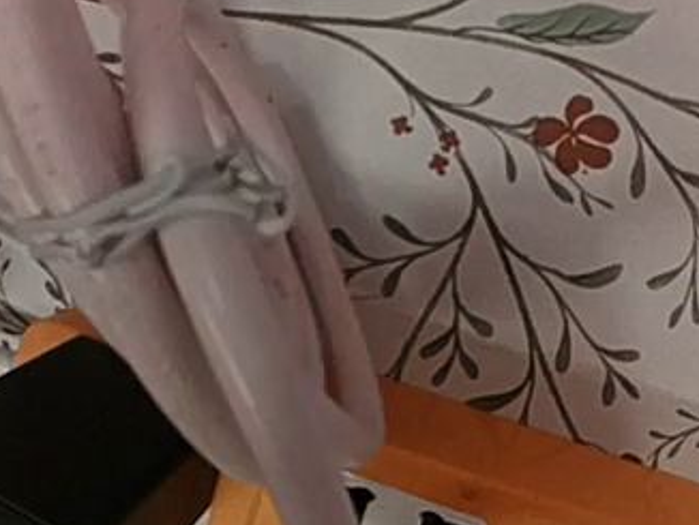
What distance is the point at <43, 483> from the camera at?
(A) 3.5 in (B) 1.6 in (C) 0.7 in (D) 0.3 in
A
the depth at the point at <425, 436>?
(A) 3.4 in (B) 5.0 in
B
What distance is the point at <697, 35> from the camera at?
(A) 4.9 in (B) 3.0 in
A
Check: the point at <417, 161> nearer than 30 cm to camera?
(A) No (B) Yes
B
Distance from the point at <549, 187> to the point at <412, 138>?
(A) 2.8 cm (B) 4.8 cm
A
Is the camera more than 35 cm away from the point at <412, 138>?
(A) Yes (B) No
B
